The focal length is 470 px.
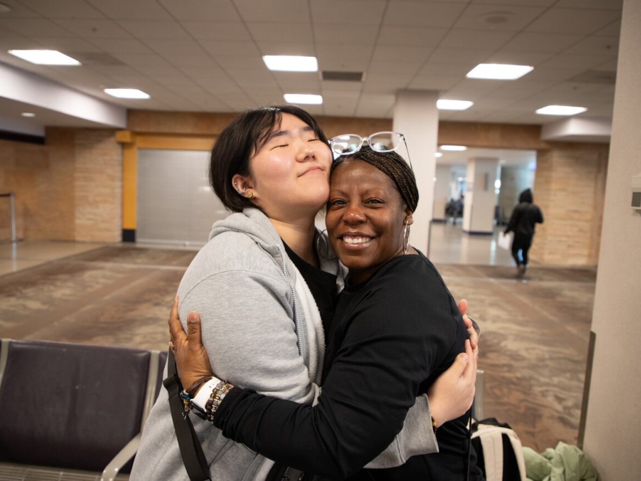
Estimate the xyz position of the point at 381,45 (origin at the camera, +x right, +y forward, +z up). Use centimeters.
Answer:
(80, 625, 259)

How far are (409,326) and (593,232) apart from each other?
1456cm

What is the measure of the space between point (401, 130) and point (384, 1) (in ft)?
14.8

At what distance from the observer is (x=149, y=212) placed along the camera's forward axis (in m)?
14.0

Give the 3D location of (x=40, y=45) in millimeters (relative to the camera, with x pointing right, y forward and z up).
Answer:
(-4142, 6808, 2884)

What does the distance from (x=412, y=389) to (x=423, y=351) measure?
0.08m

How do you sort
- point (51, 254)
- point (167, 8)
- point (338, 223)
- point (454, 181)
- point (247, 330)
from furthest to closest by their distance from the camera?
1. point (454, 181)
2. point (51, 254)
3. point (167, 8)
4. point (338, 223)
5. point (247, 330)

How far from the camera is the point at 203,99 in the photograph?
10.9m

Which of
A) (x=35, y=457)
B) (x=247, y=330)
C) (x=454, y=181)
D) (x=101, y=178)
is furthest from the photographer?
(x=454, y=181)

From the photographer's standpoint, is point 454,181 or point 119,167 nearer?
point 119,167

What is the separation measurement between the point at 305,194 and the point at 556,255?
14.0 m

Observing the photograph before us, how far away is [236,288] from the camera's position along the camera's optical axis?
1.01 metres

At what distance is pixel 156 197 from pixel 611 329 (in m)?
13.4

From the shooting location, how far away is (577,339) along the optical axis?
6121mm

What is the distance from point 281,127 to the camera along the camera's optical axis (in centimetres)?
131

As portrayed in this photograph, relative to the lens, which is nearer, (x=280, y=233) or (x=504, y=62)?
(x=280, y=233)

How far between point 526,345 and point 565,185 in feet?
30.2

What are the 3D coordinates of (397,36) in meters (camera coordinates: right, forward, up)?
(0.96, 5.86, 2.54)

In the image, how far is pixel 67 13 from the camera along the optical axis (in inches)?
212

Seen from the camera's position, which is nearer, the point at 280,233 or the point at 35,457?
the point at 280,233

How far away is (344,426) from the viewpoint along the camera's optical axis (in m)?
0.89

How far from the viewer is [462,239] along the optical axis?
17909mm

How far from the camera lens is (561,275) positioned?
36.9 ft
